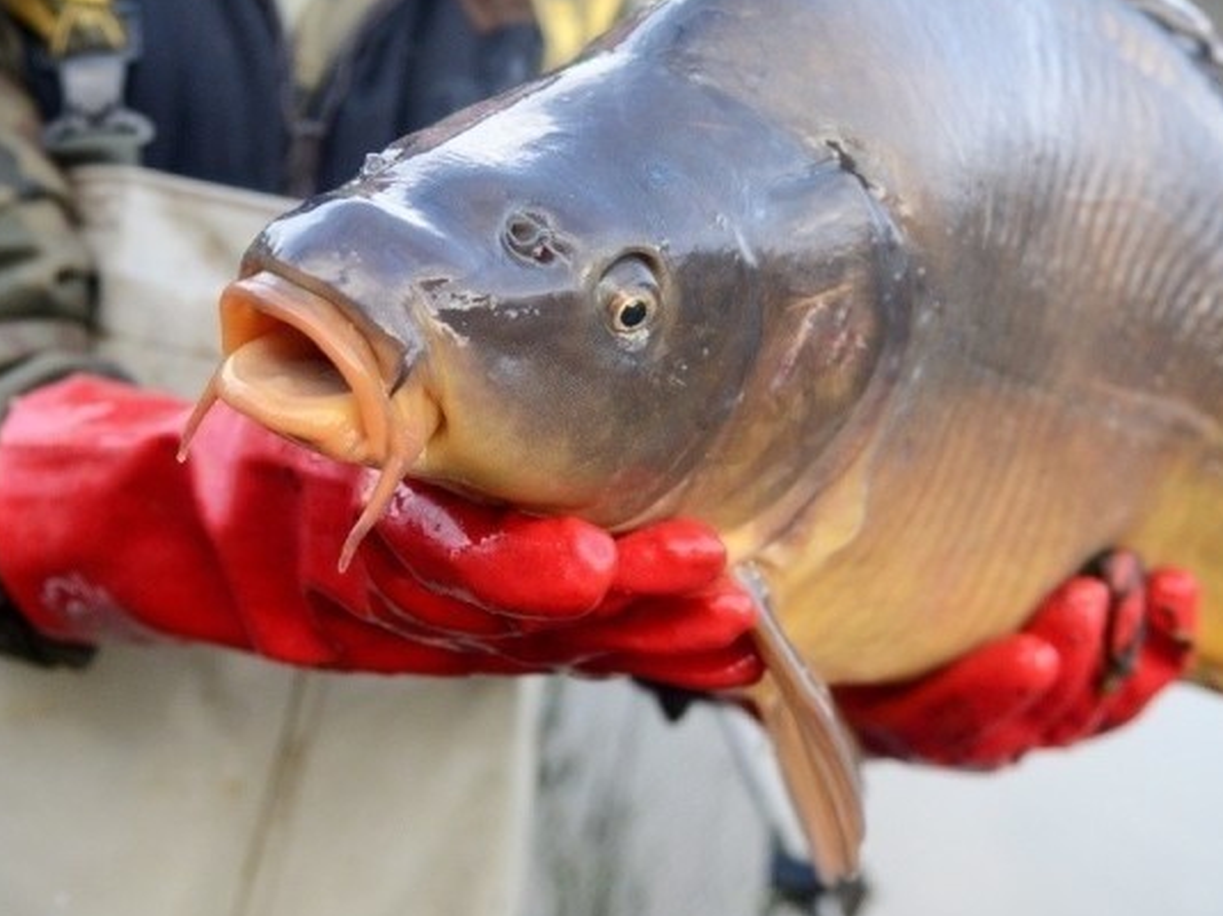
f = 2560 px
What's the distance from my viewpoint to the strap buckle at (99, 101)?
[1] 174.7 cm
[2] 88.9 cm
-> 2
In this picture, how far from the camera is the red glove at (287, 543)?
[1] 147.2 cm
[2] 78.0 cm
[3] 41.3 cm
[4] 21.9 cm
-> 2
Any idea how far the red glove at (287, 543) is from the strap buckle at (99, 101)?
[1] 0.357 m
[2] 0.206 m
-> 2
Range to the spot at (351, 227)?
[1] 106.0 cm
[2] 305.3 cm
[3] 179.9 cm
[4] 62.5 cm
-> 4
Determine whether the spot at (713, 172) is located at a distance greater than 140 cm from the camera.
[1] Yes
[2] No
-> 2
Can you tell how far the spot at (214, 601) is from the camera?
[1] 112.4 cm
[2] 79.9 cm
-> 2
